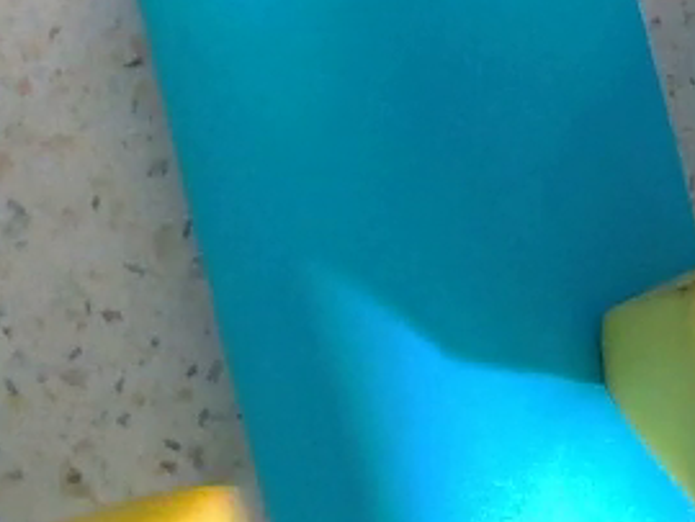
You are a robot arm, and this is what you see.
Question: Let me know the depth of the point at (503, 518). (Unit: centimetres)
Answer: 16.5 centimetres.

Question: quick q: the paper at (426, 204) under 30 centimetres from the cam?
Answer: Yes.

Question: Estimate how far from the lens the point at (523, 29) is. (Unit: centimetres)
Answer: 17.2 centimetres.

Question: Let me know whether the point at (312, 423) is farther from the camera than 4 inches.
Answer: Yes.

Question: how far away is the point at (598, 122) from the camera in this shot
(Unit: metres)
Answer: 0.174 metres.

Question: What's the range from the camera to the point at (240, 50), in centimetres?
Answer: 15.8 centimetres.

